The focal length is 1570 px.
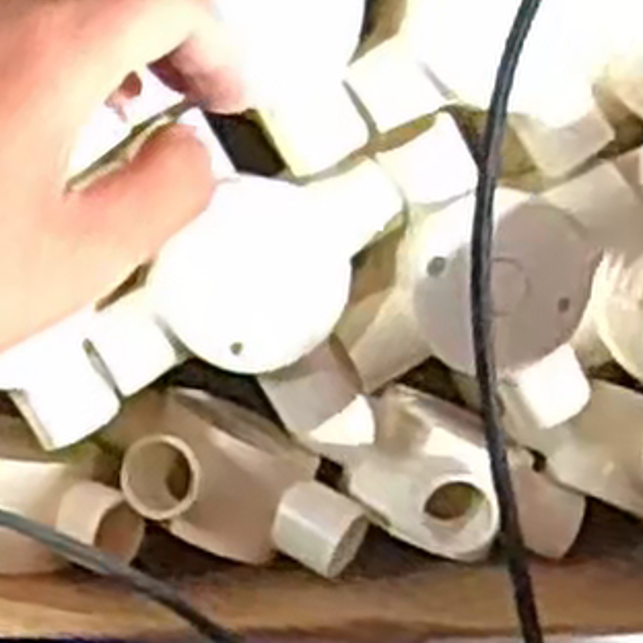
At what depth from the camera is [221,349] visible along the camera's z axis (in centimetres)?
52.8

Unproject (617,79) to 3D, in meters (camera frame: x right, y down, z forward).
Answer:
(0.108, -0.089, 0.582)

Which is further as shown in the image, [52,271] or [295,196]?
[295,196]

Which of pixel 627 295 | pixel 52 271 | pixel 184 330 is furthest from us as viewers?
pixel 627 295

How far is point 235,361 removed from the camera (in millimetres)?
530

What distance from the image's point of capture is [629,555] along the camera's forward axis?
630 mm

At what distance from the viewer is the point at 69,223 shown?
1.019 feet

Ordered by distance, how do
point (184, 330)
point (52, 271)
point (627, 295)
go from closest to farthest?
1. point (52, 271)
2. point (184, 330)
3. point (627, 295)

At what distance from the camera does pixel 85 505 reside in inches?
22.20

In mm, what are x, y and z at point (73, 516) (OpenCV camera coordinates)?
(-89, 70, 560)

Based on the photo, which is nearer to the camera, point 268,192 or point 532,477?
point 268,192

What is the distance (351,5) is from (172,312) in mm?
120

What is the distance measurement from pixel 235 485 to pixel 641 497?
15.9cm

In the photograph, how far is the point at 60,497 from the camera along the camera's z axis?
56.1 cm

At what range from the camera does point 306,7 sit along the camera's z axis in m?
0.528

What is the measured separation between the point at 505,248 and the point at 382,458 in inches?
4.00

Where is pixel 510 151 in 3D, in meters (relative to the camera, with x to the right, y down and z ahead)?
(0.069, -0.063, 0.584)

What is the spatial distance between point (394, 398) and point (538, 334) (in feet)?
0.242

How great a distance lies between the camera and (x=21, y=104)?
30.0cm

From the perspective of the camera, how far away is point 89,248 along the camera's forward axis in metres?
0.314

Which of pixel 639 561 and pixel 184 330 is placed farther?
pixel 639 561

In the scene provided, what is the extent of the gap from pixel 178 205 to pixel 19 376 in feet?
0.656

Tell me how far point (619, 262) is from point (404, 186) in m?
0.097
